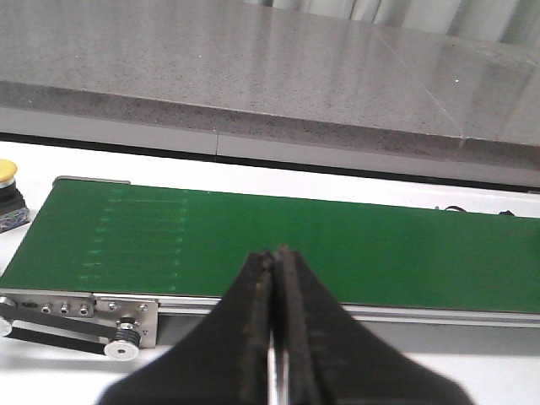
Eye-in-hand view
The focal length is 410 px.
Pixel [261, 337] appears at a camera distance of 76 millimetres.
The distance between the lens and pixel [353, 319] is 81 millimetres.
Going straight from pixel [132, 74] to pixel [351, 193] covers 376 millimetres.
